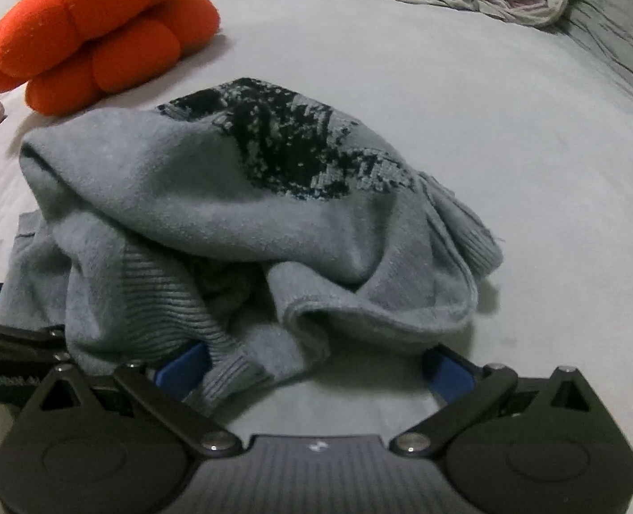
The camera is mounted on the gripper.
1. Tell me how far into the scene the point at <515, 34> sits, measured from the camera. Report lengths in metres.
0.44
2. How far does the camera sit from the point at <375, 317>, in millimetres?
97
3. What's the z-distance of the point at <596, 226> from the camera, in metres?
0.17
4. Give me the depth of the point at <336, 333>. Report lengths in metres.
0.14
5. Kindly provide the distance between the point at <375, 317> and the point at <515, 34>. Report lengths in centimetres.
67
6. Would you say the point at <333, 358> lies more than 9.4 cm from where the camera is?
Yes.
